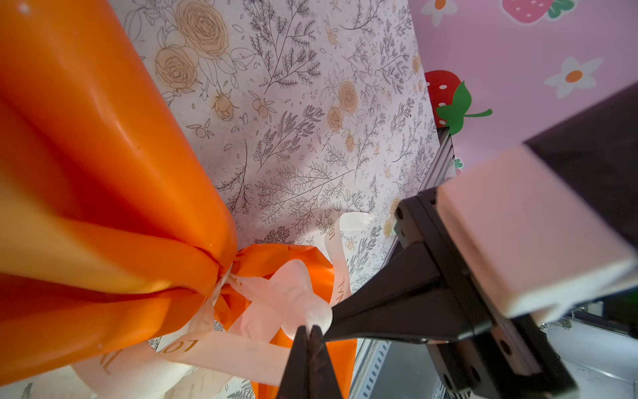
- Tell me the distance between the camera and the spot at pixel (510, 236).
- 1.9 inches
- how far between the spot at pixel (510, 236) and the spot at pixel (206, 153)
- 7.7 inches
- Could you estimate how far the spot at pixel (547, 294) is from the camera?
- 1.8 inches
